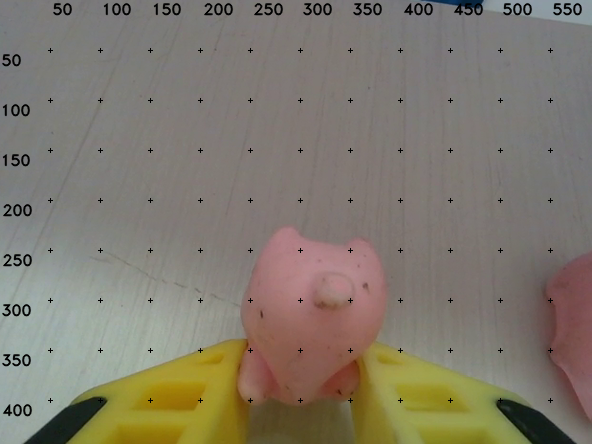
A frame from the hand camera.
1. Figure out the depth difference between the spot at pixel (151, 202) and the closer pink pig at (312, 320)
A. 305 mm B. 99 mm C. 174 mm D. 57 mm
D
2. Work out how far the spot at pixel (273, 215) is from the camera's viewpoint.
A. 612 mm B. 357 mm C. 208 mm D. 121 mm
D
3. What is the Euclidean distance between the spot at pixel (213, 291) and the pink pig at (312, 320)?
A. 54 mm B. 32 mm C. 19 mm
A
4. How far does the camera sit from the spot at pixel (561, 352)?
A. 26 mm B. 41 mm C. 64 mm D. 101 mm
D
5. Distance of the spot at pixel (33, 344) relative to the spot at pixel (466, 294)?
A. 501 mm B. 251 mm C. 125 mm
C
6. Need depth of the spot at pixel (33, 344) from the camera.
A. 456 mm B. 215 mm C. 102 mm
C
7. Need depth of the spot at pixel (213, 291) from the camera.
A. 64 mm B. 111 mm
B
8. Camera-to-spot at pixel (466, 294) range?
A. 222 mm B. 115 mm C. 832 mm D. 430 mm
B
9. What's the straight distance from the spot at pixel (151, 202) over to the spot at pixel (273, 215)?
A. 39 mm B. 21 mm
A
